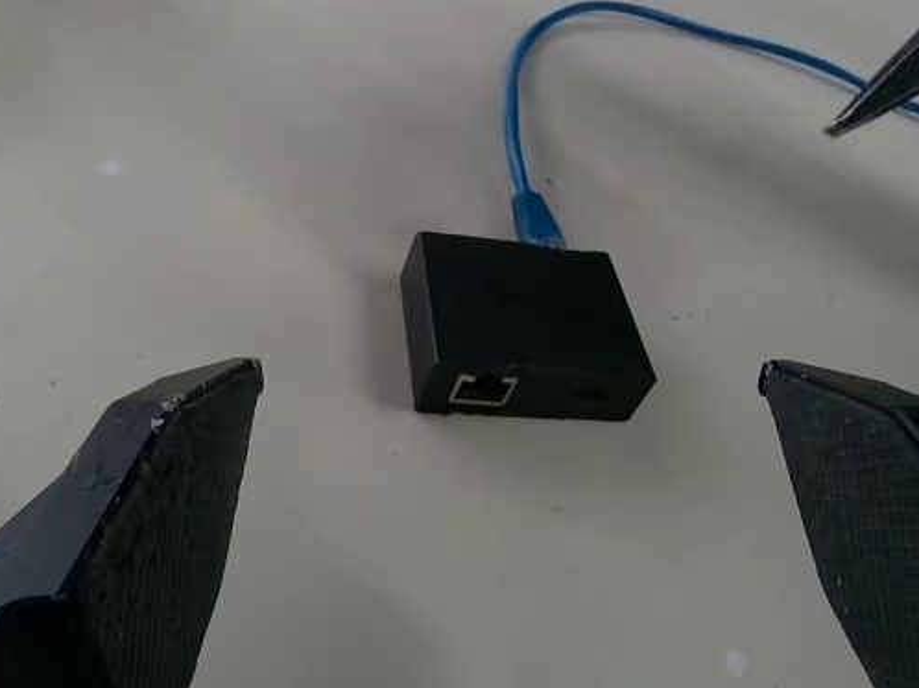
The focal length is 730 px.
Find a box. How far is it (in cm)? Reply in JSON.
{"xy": [523, 325], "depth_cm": 16.9}
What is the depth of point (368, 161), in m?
0.22
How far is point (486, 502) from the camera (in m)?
0.16
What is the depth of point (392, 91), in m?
0.24
